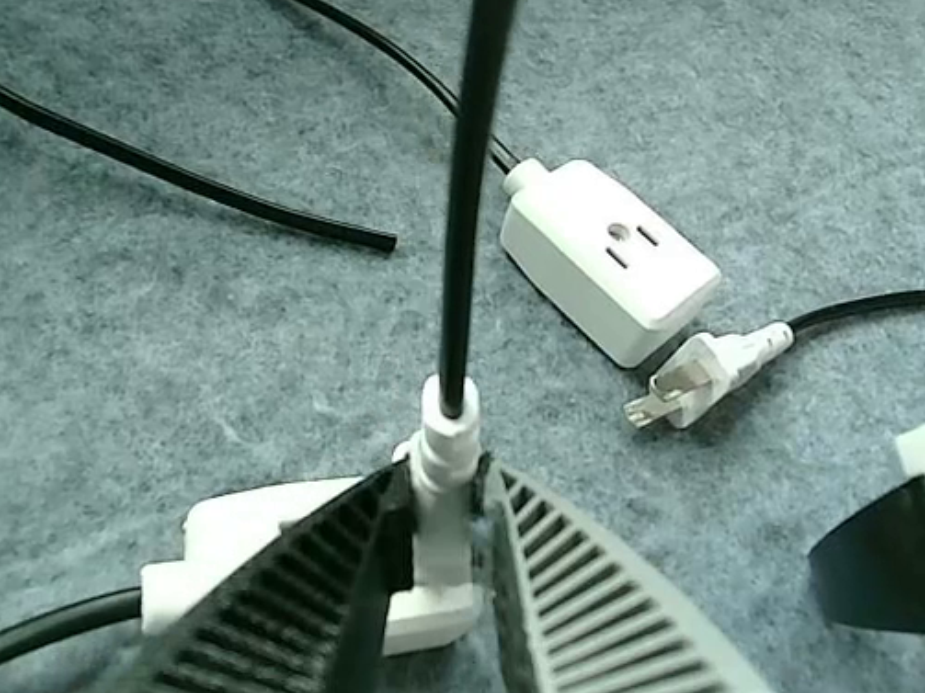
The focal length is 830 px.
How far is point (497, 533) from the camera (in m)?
0.12
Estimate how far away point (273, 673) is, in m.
0.09
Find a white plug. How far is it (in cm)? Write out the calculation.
Pixel: (616, 269)
Edge pixels: (515, 168), (679, 328)
Size in pixels = √((679 - 515)² + (328 - 168)²) = 229 px
Physical size ≈ 5.7 cm
Distance from the camera = focal length · physical size / size in pixels = 830 · 5.7 / 229 = 20.7 cm
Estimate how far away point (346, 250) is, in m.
0.20
